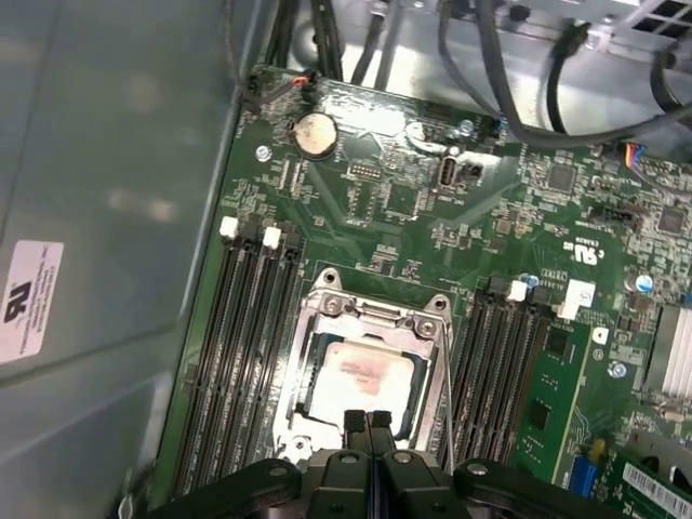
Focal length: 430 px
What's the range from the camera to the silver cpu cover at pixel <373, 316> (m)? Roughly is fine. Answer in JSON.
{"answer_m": 0.21}
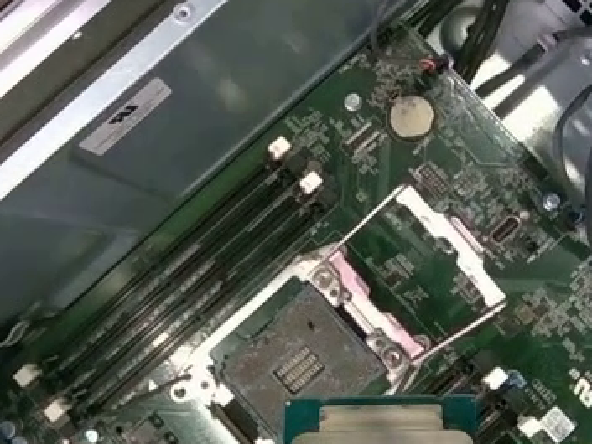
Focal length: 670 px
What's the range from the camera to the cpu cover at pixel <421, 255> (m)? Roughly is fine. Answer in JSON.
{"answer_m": 0.30}
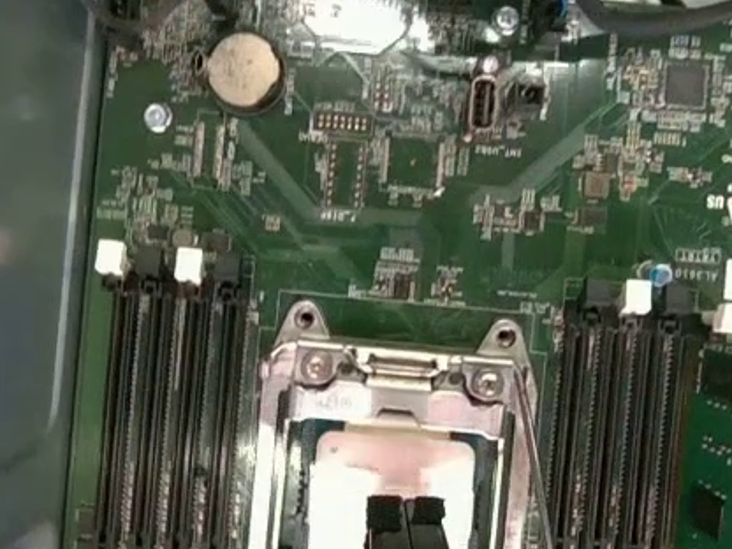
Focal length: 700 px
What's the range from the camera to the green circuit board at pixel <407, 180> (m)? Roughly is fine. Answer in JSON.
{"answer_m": 0.19}
